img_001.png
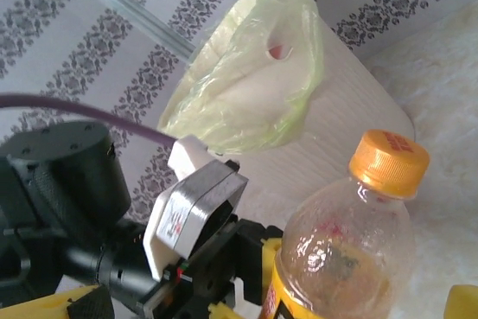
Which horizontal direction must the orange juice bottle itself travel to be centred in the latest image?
left
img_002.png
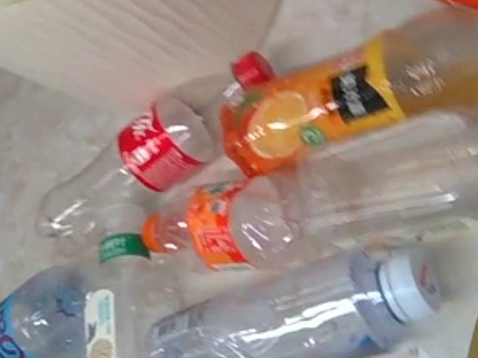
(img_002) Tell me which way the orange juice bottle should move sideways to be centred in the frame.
left
